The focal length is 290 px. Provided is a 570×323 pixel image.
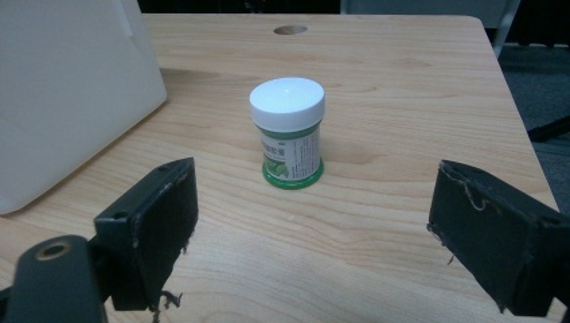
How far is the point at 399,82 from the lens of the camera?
0.271 metres

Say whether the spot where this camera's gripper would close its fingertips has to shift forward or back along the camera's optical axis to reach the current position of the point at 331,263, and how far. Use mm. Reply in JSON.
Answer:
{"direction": "forward", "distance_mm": 26}

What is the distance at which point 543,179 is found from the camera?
0.547 ft

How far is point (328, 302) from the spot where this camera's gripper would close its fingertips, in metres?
0.056

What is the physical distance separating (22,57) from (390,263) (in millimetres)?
222

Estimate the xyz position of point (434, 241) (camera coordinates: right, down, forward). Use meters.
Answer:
(0.074, 0.039, 0.142)

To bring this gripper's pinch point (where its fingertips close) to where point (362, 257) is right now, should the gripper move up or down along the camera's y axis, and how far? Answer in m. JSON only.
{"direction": "down", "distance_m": 0.039}

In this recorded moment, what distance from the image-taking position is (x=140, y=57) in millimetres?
236

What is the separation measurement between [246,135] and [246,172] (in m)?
0.044

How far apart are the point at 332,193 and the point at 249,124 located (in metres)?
0.099

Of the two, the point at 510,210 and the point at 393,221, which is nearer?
the point at 510,210

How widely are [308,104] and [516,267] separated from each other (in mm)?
106

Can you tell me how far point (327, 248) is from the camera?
0.144m

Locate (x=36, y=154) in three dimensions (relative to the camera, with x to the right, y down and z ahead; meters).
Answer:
(-0.152, -0.004, 0.178)

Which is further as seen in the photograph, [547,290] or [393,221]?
[393,221]

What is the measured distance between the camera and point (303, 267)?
0.451ft

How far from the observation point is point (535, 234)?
59 millimetres

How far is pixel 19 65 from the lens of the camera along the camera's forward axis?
0.160 metres

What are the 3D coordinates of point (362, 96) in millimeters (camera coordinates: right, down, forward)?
(69, -57, 258)

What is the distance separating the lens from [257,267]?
139 millimetres

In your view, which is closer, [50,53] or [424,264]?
[424,264]

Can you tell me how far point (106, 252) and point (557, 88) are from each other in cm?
174.9

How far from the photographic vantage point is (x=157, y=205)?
0.070 m

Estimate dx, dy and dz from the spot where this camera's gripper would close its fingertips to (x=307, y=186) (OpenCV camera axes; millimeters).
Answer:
(5, 9, 65)

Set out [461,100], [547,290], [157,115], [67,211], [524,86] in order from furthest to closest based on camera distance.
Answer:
[524,86] > [157,115] > [461,100] > [67,211] > [547,290]

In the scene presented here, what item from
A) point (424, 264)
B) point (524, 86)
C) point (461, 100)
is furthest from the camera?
point (524, 86)

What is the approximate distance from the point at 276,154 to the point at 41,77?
0.147 m
